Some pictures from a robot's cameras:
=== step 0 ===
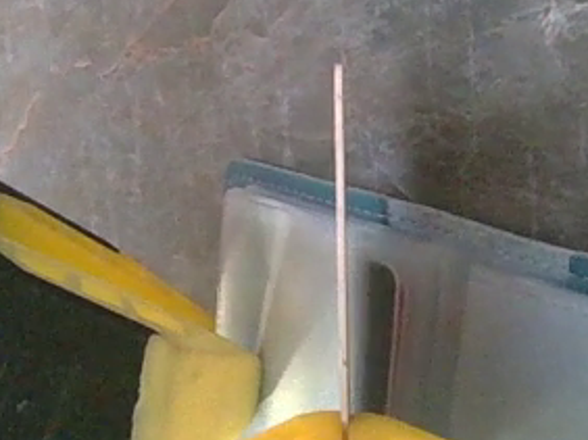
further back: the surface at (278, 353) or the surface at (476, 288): The surface at (278, 353).
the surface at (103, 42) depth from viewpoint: 26 centimeters.
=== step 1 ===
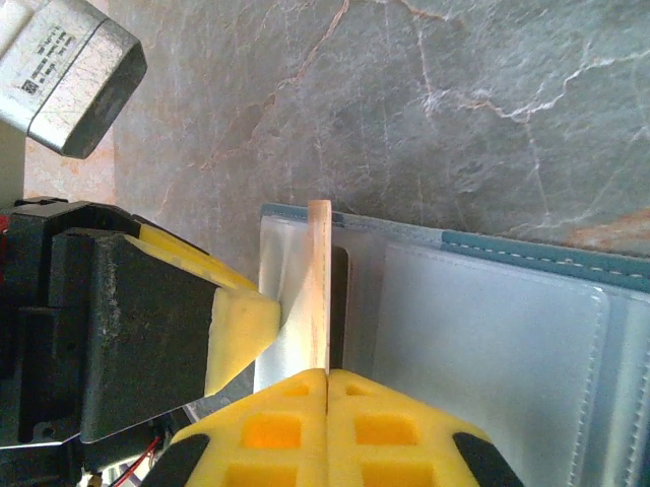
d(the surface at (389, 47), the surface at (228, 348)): 10 centimeters.
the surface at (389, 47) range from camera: 11 centimeters.
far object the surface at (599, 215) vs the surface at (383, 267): The surface at (383, 267).
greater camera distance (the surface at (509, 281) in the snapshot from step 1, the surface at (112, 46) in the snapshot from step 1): The surface at (112, 46) in the snapshot from step 1.
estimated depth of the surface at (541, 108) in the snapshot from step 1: 8 centimeters.
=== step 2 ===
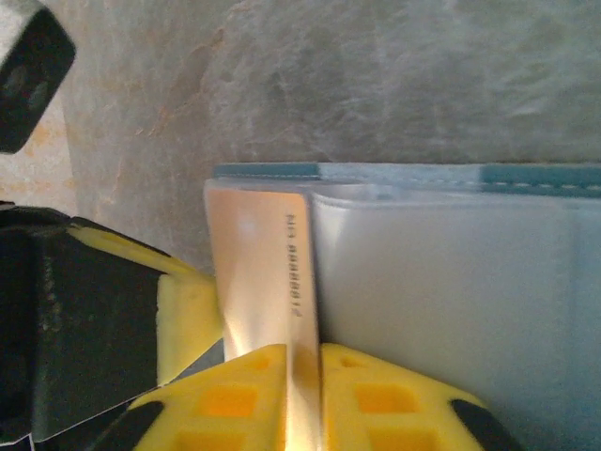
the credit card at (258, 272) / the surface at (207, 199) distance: 4 centimeters.
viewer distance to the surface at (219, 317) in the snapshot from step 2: 13 centimeters.
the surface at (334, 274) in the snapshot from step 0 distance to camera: 15 centimeters.
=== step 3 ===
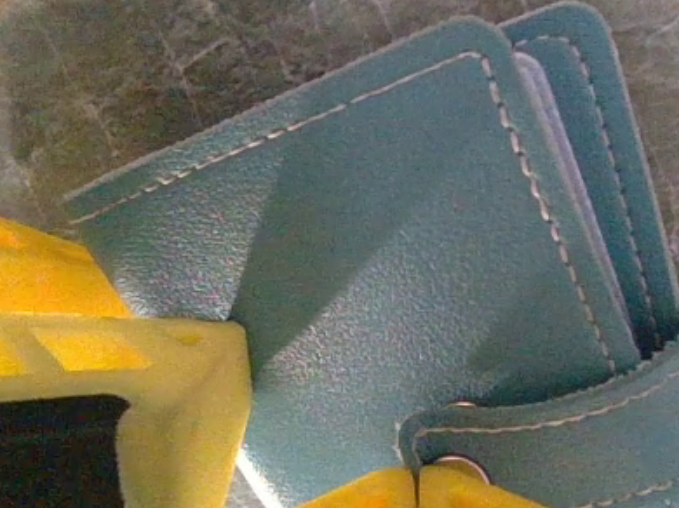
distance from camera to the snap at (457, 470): 9 centimeters.
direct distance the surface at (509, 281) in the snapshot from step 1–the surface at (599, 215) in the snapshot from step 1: 2 centimeters.
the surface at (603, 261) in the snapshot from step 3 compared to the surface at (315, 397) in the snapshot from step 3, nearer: The surface at (603, 261) in the snapshot from step 3.
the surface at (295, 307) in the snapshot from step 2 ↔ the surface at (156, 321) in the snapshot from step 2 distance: 5 centimeters.
